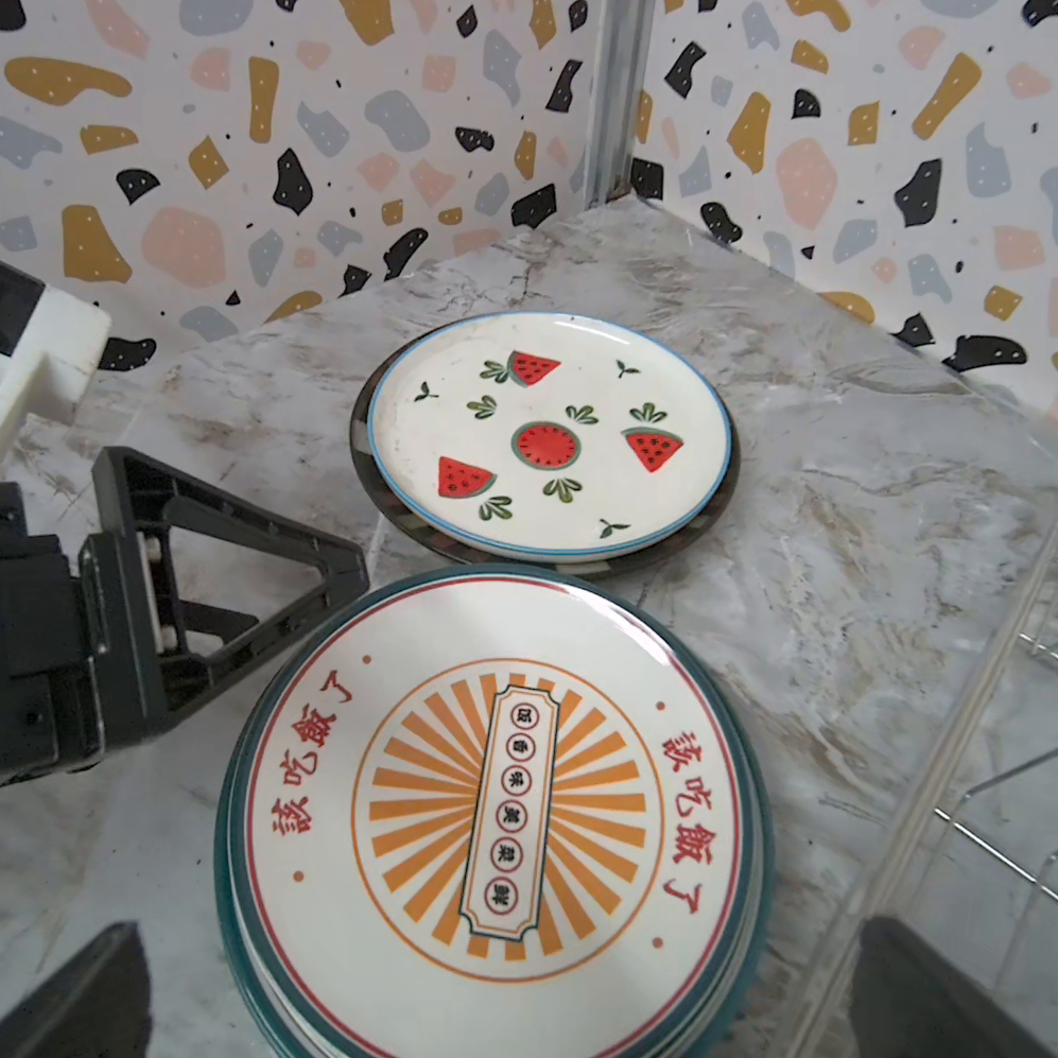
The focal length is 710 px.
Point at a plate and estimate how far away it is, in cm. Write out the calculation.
Location: (551, 443)
Edges: (352, 419), (735, 455)
Span in the image = √((735 - 352)² + (455 - 419)²) = 385 px
Actual span ≈ 21.7 cm
Distance from the camera = focal length · actual span / span in the image = 710 · 21.7 / 385 = 40.0 cm
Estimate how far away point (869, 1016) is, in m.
0.090
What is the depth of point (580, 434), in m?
0.422
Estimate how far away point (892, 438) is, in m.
0.462
